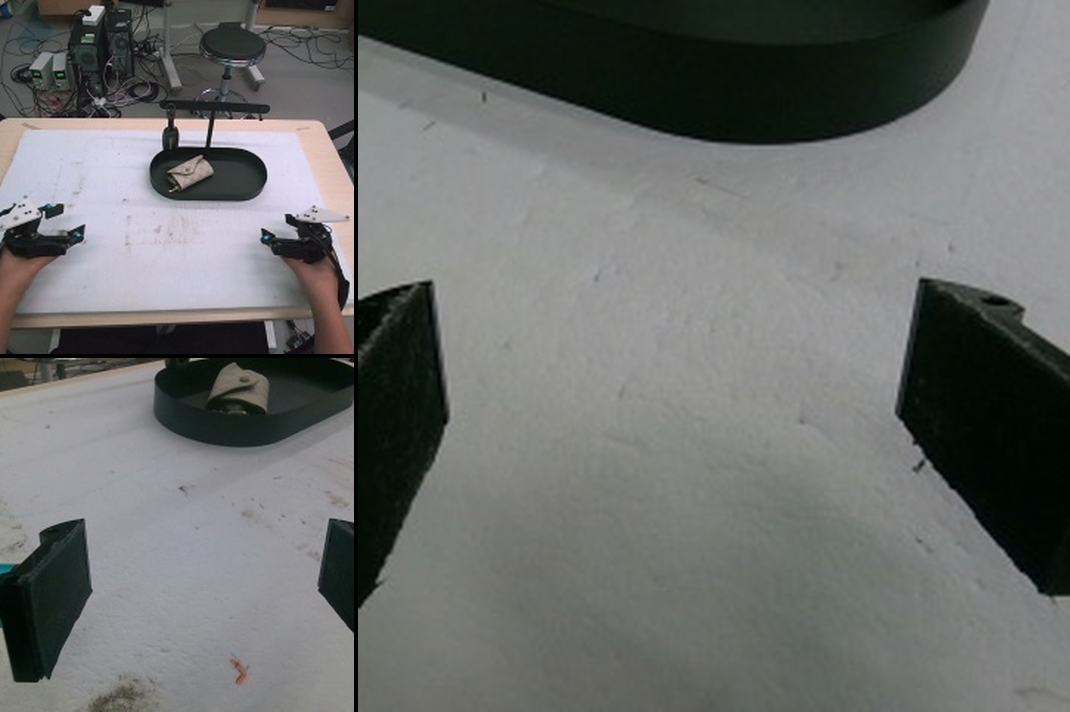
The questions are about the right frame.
Report the depth value at the black oval tray at (706, 90). 6.9 inches.
Report the depth value at the surface at (732, 334). 5.9 inches.
Report the depth value at the surface at (644, 348). 5.7 inches.
Report the depth value at the surface at (890, 520). 5.0 inches.
Report the depth value at the surface at (668, 526). 4.8 inches.
